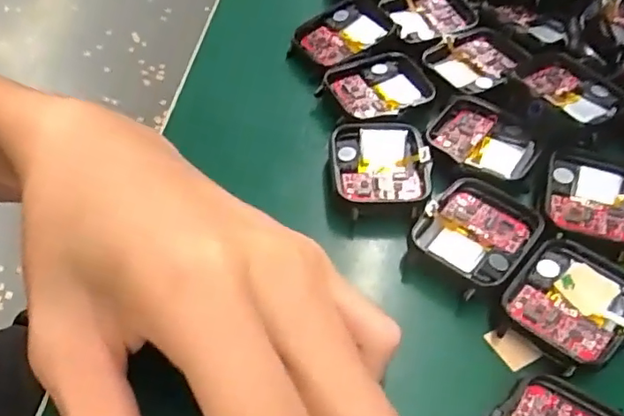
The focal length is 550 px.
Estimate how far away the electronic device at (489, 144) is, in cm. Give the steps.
Endpoints: (439, 114), (531, 168)
True span ≈ 4.3 cm
Span in the image = √((531 - 439)² + (168 - 114)²) = 107 px
Distance = focal length × true span / span in the image = 550 × 4.3 / 107 = 22.1 cm
